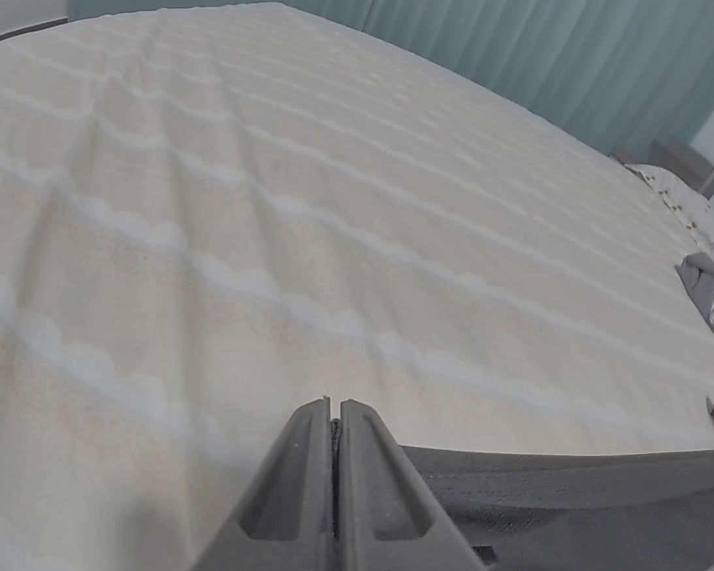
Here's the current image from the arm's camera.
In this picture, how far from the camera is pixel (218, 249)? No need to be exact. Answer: About 7 in
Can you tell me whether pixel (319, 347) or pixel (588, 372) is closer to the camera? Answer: Pixel (319, 347)
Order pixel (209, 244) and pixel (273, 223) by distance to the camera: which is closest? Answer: Pixel (209, 244)
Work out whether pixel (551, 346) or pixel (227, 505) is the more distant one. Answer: Pixel (551, 346)
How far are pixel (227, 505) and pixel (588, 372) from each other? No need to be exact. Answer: About 10 in
